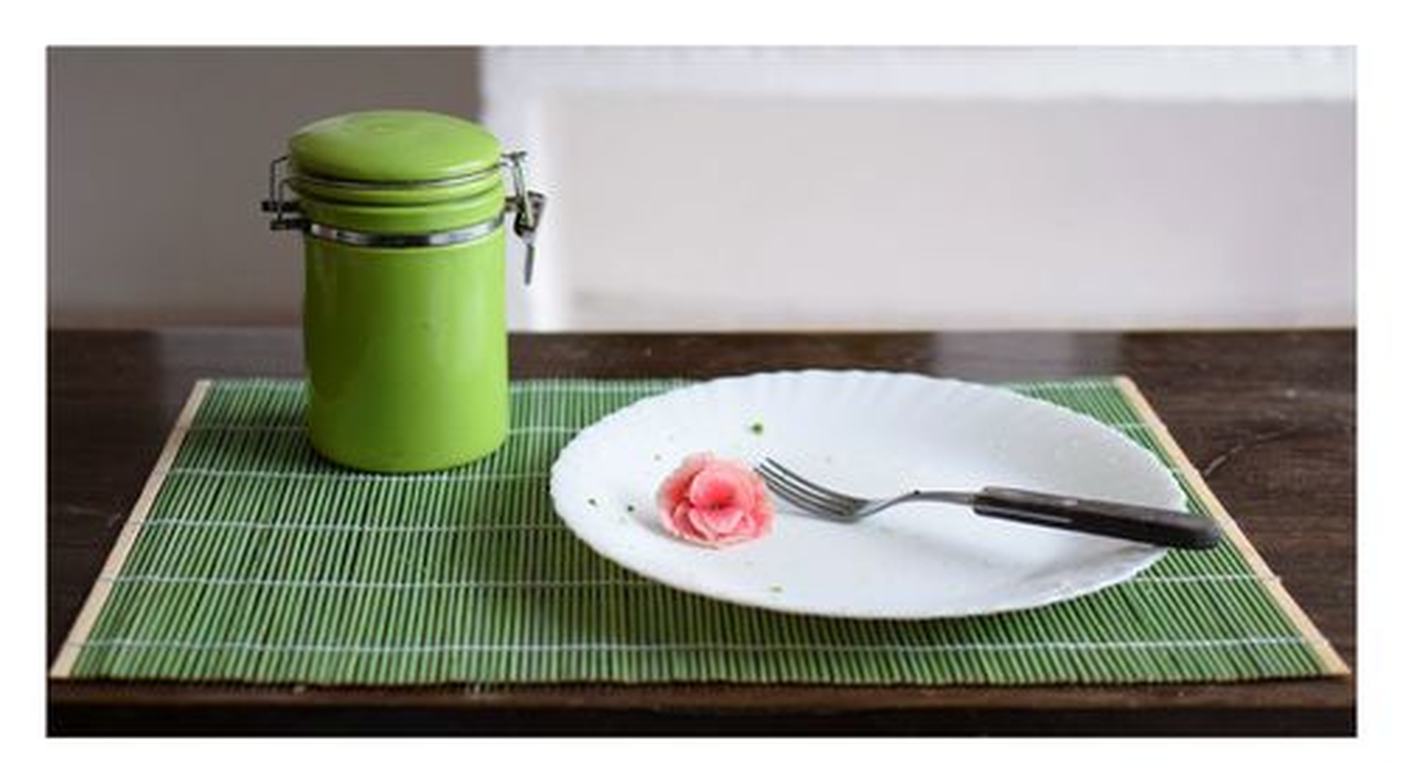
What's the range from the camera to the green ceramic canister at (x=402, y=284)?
roughly 114.9 cm
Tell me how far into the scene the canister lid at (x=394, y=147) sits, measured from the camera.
roughly 113.7 cm
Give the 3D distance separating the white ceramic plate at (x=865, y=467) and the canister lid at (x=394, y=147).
roughly 24.8 cm
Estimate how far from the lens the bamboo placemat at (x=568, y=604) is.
roughly 107.5 cm
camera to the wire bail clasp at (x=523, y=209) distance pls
roughly 119.9 cm
